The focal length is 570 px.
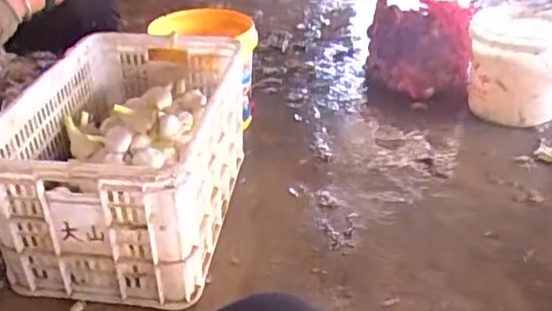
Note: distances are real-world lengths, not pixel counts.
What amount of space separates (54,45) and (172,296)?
0.645 metres

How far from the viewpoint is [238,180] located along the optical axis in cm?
128.5

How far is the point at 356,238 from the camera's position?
111.9 centimetres

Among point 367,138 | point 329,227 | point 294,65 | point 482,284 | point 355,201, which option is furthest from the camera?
point 294,65

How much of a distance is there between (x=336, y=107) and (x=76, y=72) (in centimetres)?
73.0

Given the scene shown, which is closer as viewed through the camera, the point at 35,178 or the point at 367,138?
the point at 35,178

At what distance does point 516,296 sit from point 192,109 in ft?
2.314

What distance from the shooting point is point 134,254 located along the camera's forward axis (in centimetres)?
90.3

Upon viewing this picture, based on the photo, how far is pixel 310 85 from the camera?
170.9 cm

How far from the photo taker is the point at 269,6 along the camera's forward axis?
7.646 ft

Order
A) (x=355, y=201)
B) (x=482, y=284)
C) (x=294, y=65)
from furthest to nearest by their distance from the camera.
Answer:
1. (x=294, y=65)
2. (x=355, y=201)
3. (x=482, y=284)

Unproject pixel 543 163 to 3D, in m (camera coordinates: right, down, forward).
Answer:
(0.621, 0.019, 1.351)

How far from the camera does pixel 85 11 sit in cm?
126.1

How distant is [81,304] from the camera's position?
3.163 ft

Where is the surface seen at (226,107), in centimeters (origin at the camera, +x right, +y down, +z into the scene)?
(-9.5, -9.3, 109.5)

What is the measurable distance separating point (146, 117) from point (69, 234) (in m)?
0.293

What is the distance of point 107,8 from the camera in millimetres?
1269

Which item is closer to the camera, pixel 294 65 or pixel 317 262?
pixel 317 262

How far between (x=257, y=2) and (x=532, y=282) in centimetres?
163.4

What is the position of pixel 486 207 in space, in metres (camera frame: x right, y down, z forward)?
(0.447, 0.109, 1.231)

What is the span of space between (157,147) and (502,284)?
2.173 ft

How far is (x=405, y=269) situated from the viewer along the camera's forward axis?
3.455 ft
